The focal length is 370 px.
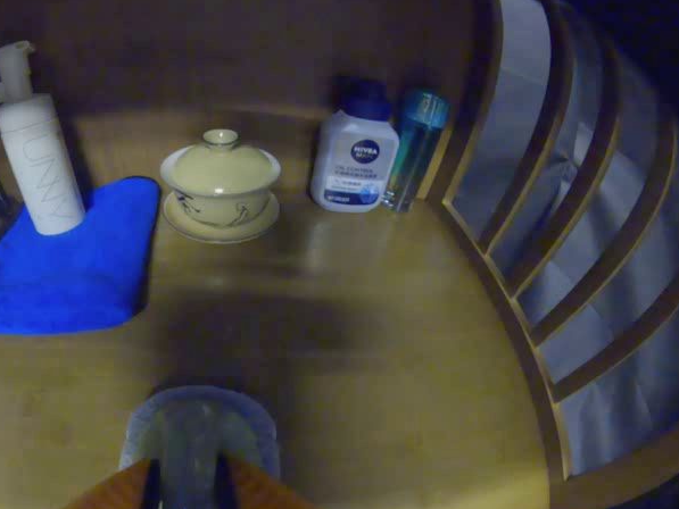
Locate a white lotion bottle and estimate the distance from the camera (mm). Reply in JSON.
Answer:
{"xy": [355, 159], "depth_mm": 300}

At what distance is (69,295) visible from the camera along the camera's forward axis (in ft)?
0.631

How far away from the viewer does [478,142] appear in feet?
1.041

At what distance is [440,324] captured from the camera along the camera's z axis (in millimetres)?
280

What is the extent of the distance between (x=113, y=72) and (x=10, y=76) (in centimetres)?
7.7

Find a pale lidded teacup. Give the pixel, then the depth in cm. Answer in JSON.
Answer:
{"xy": [222, 182], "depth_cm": 24.6}

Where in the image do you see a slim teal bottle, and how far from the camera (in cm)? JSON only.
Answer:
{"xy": [417, 148], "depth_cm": 32.3}

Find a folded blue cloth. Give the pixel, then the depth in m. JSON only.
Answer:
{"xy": [66, 273], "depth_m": 0.207}

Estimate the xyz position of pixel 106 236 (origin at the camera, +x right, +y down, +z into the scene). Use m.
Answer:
(-0.173, -0.022, 0.244)

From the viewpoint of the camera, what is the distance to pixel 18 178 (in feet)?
0.658

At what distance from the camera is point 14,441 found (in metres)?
0.124

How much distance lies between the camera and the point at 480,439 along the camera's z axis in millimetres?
215

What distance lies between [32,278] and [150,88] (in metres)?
0.191

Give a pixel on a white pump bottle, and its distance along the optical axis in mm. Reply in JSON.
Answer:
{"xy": [38, 159], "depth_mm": 198}

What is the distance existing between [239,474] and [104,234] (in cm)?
23.1

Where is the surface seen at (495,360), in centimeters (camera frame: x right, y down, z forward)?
(13.1, 8.3, 26.8)

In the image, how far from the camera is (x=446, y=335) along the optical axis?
0.273 meters

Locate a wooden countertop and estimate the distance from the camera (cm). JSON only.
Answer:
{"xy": [370, 380], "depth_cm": 22.8}

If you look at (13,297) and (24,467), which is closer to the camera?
(24,467)

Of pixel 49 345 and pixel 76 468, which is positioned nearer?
pixel 76 468

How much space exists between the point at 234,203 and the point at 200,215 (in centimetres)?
2.9

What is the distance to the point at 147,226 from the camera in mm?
268
